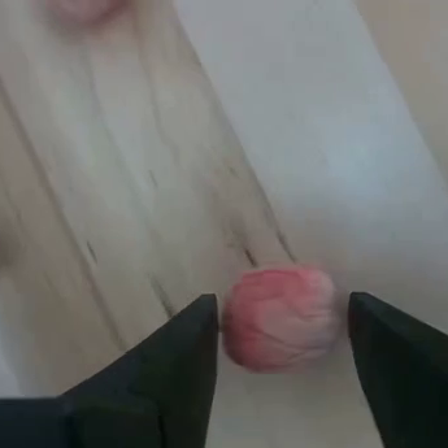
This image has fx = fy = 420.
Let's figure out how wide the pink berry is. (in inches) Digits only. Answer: 1.0
